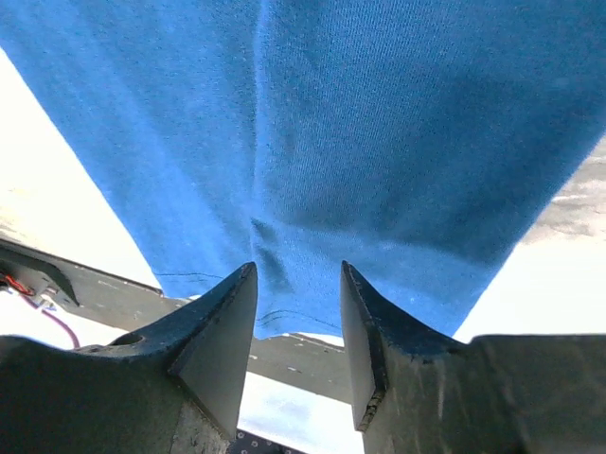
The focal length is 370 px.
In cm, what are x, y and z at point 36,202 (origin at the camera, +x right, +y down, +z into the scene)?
(-17.9, -1.4, 24.0)

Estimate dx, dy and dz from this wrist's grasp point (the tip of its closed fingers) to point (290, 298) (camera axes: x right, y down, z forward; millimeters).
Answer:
(-6, 21, 52)

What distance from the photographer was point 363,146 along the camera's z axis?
0.117 meters

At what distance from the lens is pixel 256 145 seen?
131 mm

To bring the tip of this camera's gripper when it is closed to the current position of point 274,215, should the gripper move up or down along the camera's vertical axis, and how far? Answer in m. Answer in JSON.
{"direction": "up", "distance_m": 0.022}

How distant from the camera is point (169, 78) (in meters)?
0.124

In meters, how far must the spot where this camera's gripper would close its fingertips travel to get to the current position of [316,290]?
0.045

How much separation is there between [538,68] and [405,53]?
0.032 meters

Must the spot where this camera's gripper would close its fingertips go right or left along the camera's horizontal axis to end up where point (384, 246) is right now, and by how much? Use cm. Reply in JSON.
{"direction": "right", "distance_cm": 3.5}

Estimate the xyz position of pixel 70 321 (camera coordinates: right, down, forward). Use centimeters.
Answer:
(-29.2, 11.7, 44.8)

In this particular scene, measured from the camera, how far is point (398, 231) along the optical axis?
143 mm

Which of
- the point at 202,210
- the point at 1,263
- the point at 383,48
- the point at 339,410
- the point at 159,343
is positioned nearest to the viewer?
the point at 159,343

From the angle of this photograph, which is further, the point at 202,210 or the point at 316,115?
the point at 202,210

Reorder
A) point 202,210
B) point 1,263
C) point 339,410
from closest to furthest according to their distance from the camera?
point 202,210 < point 1,263 < point 339,410

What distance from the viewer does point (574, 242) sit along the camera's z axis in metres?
0.132

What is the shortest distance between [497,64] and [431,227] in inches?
2.42

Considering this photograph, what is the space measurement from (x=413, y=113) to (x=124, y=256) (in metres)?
0.232

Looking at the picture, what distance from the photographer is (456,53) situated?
3.61 inches

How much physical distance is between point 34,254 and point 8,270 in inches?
2.01

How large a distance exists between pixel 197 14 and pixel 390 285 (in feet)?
0.424

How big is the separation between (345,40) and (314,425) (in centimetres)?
49.1

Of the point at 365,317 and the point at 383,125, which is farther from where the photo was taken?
the point at 383,125

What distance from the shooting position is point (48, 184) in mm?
217

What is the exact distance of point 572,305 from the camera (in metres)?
0.159

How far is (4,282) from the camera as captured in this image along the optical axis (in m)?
0.360

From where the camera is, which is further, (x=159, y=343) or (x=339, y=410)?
(x=339, y=410)

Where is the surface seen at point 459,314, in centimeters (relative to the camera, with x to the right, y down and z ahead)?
(6.9, 4.2, 17.3)
